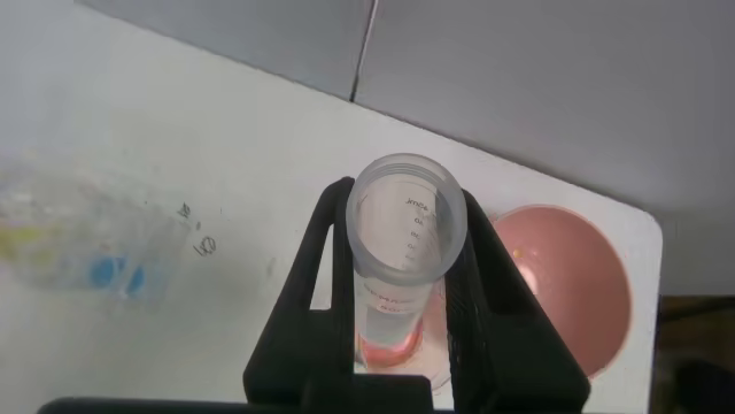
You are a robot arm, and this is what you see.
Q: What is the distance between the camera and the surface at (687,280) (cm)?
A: 64.2 centimetres.
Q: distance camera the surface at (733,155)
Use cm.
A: 30.7 centimetres.
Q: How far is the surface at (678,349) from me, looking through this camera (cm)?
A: 113.9 centimetres.
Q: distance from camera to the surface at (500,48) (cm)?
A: 27.2 centimetres.
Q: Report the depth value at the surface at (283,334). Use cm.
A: 7.2 centimetres.
